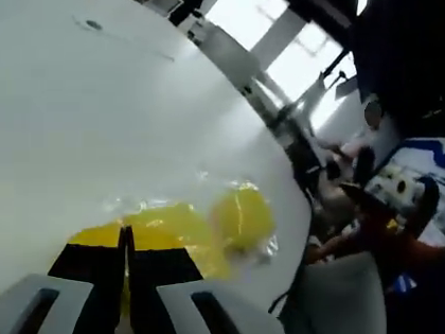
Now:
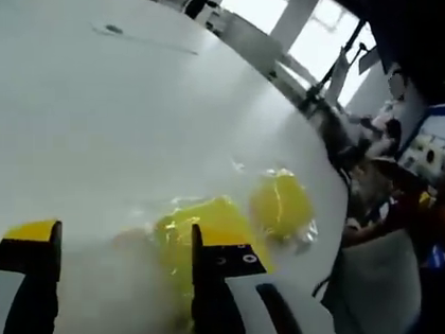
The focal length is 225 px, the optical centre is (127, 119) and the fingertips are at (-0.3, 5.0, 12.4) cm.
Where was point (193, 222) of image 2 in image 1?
[155, 224]
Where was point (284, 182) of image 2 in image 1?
[247, 195]
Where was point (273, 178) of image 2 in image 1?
[236, 190]
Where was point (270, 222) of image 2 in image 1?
[231, 232]
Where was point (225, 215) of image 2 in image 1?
[187, 220]
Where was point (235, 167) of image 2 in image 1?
[200, 175]
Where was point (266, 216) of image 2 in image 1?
[226, 226]
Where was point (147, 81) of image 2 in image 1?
[121, 81]
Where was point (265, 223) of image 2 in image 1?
[225, 232]
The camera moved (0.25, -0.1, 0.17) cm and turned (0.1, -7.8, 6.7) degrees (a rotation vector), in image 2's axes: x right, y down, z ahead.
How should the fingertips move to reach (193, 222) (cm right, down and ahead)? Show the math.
Same point in image 1: (155, 224)
Lens distortion: too large to triangulate
Depth ≈ 13.2 cm
Right of the camera ≈ 4.3 cm
Down from the camera ≈ 6.7 cm
From the fingertips = (right, down, depth) − fingertips = (4.3, 6.7, 13.2) − (-0.3, 5.0, 12.4) = (4.6, 1.7, 0.8) cm
If I closed now, would that point be between the fingertips? maybe
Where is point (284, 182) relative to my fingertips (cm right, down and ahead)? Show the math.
Same point in image 1: (247, 195)
Lens distortion: too large to triangulate
Depth ≈ 19.9 cm
Right of the camera ≈ 17.6 cm
Down from the camera ≈ 7.1 cm
From the fingertips = (right, down, depth) − fingertips = (17.6, 7.1, 19.9) − (-0.3, 5.0, 12.4) = (17.9, 2.1, 7.5) cm
If I closed now, would that point be between the fingertips? no
